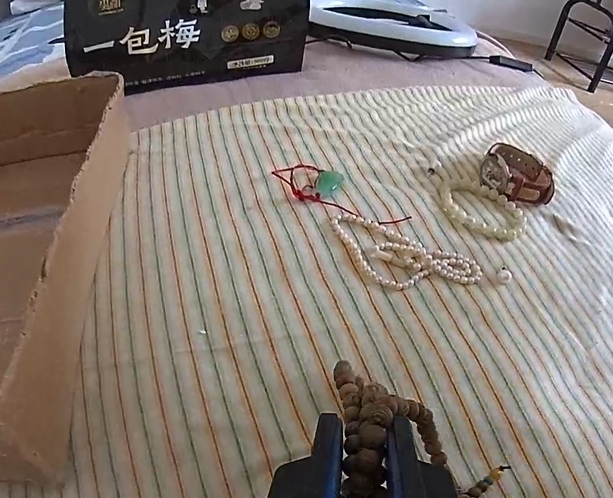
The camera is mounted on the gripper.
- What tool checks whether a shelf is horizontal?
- A spirit level
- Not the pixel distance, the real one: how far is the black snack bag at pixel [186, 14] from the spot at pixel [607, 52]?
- ~1767 millimetres.
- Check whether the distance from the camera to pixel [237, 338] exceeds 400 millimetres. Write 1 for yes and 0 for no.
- 0
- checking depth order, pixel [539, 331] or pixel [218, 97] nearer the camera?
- Pixel [539, 331].
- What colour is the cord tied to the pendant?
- The cord is red.
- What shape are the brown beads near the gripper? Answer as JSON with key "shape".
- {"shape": "round"}
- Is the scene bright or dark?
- Bright
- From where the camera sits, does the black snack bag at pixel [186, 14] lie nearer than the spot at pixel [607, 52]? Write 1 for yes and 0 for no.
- 1
